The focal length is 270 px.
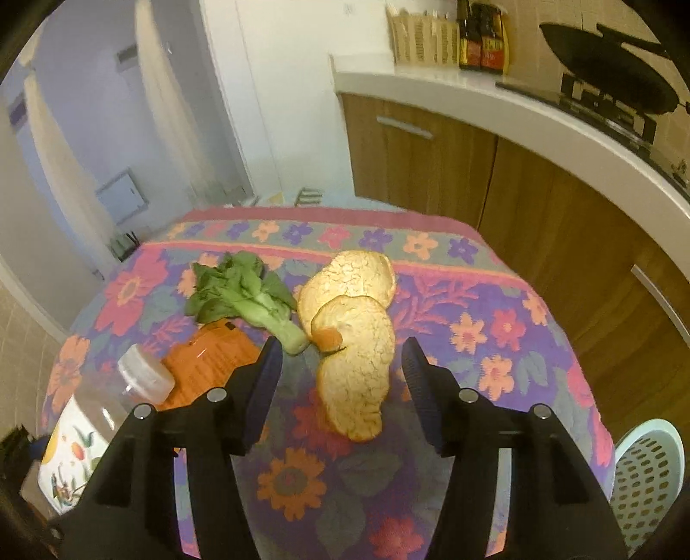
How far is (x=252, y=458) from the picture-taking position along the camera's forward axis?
12.6 centimetres

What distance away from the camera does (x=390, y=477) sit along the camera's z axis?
0.365 ft

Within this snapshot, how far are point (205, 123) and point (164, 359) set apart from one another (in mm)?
787

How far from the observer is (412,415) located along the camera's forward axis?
5.22 inches

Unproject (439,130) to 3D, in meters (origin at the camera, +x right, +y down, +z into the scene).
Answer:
(0.146, -0.227, 0.340)

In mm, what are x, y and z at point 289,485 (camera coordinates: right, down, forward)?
(-30, 115, 114)

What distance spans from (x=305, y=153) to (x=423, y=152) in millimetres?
288

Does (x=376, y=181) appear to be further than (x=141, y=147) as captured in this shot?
No

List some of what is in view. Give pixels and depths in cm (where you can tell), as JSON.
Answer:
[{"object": "orange peel", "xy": [354, 345], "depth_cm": 14.1}, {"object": "flowered tablecloth", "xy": [496, 323], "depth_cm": 15.8}, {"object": "orange wrapper", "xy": [207, 366], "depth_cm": 15.3}, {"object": "bok choy", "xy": [242, 297], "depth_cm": 18.0}, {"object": "pale blue perforated basket", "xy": [647, 474]}, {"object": "white counter", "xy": [518, 108], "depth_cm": 20.1}]

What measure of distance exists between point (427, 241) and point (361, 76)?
15.89 inches

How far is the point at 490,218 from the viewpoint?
1.136 ft

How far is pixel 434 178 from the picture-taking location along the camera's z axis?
0.41 m

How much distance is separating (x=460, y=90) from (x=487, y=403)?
0.35m

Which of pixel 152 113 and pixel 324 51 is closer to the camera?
pixel 324 51

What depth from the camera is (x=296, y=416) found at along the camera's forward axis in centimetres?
14.2

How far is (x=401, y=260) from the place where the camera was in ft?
0.68

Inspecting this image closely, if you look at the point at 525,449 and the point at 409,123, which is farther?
the point at 409,123

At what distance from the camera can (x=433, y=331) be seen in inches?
6.50
